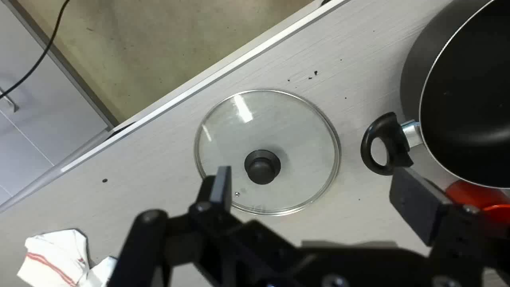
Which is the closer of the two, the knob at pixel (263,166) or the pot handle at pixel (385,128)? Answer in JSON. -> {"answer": "pot handle"}
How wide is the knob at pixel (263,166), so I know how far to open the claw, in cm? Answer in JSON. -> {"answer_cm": 5.7}
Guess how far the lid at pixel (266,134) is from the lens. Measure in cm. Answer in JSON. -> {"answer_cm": 48.7}
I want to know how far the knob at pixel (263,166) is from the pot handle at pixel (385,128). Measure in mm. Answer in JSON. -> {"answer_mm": 184}
